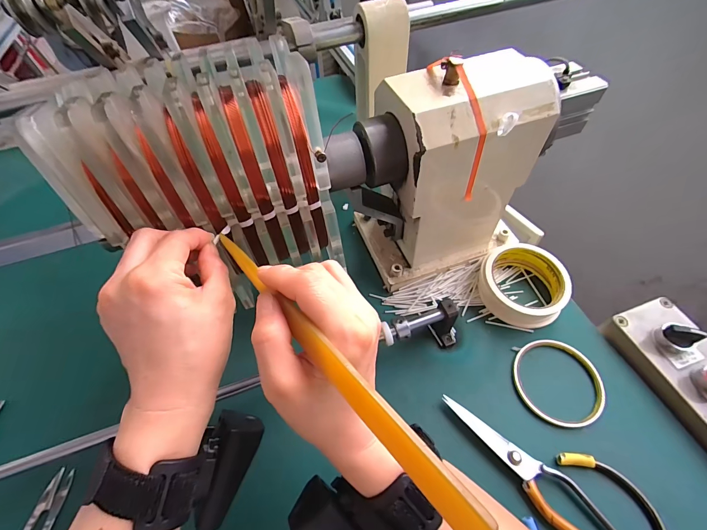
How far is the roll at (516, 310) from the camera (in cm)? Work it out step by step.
Edges: (477, 286), (572, 286)
True size ≈ 10.9 cm
Apparent size = 572 - 477 = 95 px
Focal length ≈ 320 px
Distance from the camera = focal length · true size / apparent size = 320 · 10.9 / 95 = 36.7 cm
